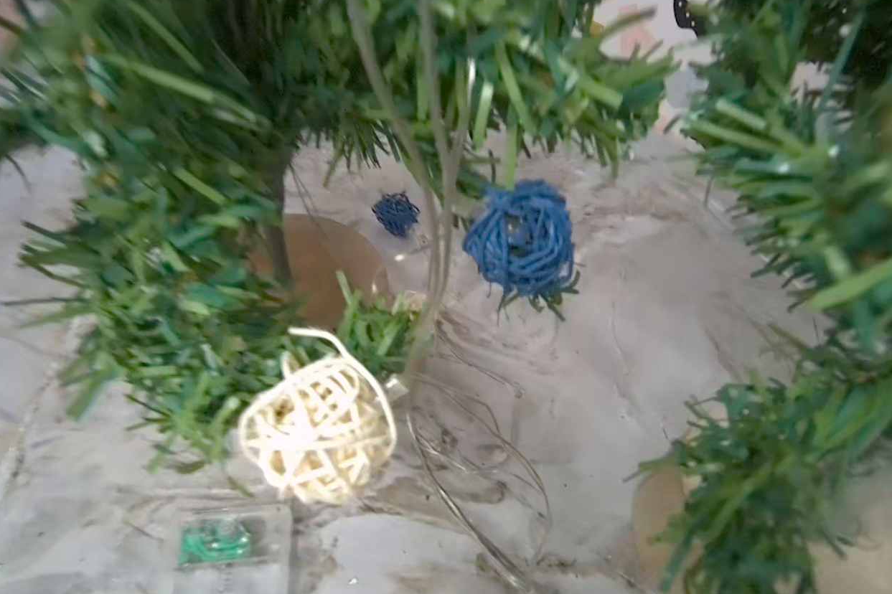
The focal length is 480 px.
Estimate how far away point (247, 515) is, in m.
0.228
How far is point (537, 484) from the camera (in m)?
0.246
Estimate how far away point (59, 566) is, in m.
0.212
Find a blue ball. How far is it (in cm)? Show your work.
Location: (520, 241)
Opposite edges: (512, 186), (523, 298)
Size in the image = sqrt((523 - 512)^2 + (298 - 186)^2) = 113 px
Real size ≈ 2.9 cm
Distance from the camera = focal length * real size / size in the image = 480 * 2.9 / 113 = 12.3 cm
